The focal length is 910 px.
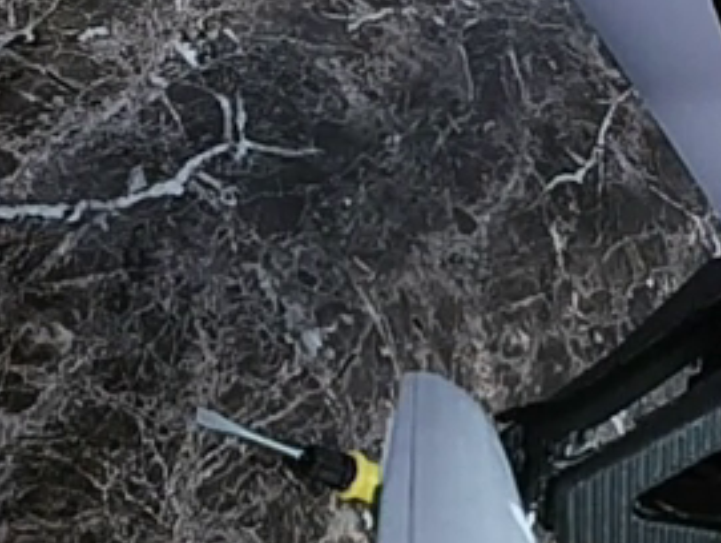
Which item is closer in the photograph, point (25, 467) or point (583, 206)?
point (25, 467)

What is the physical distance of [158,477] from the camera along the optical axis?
0.307 m

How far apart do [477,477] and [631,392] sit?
0.101 meters

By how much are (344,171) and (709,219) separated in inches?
14.92

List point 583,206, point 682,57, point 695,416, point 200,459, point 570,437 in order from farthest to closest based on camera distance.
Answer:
point 682,57
point 583,206
point 200,459
point 570,437
point 695,416

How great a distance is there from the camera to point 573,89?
0.615m

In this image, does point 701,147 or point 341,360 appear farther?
point 701,147

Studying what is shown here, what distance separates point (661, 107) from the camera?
74.7 centimetres

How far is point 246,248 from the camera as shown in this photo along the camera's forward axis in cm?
37.3

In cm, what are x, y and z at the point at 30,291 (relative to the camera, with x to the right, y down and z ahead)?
(-11.4, 0.8, 30.3)

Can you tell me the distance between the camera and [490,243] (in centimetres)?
48.1

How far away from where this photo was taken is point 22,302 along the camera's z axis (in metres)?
0.299

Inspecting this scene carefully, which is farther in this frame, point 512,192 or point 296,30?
point 512,192

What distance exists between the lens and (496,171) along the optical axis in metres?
0.513

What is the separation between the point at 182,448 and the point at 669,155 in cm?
49.4

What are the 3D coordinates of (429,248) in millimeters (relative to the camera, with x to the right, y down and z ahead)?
(34, -11, 448)

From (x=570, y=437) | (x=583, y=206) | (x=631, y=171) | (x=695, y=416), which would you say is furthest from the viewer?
(x=631, y=171)

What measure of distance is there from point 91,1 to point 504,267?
0.249 metres

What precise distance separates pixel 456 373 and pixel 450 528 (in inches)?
13.43

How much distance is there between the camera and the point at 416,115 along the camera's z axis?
1.585 feet

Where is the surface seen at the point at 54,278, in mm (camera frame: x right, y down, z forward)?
(-108, 3, 311)

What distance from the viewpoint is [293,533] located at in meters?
0.332

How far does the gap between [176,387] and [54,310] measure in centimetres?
5.3
